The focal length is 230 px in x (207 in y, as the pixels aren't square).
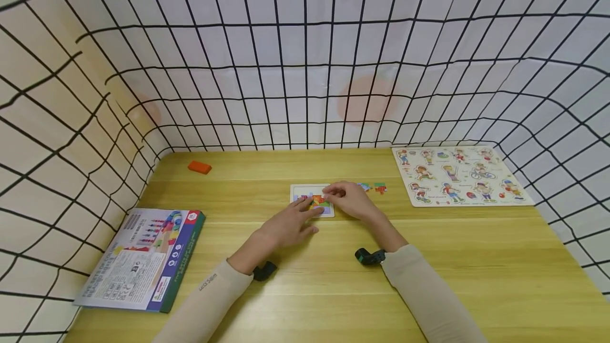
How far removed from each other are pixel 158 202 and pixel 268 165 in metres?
0.30

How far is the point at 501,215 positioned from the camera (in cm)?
54.9

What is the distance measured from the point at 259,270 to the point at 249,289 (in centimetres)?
4.1

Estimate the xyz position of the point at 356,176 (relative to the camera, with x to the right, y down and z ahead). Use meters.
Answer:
(0.157, 0.011, 0.637)

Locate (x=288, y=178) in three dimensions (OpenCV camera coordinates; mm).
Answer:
(-32, 19, 638)

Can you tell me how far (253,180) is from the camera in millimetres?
629

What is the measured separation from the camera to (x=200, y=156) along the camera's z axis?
2.280ft

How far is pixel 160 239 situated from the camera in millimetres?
490

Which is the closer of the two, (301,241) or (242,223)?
(301,241)

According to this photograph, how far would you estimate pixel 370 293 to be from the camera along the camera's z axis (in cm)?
44.1

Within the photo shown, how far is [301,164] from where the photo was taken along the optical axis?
676 mm

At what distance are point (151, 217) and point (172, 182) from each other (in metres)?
0.13

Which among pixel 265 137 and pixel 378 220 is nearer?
pixel 378 220

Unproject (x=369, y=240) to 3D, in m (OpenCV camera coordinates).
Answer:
(0.153, 0.167, 0.510)

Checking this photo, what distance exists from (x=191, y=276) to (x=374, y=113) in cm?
60.0

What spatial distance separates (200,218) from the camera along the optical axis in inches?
21.14

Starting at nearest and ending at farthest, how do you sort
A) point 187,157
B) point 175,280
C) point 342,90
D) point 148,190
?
point 175,280, point 342,90, point 148,190, point 187,157

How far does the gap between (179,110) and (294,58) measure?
334 mm

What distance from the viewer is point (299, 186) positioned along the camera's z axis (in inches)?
24.22

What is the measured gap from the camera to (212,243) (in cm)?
52.5

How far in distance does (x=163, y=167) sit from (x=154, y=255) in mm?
305

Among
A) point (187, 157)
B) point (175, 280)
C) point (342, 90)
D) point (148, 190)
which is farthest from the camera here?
point (187, 157)
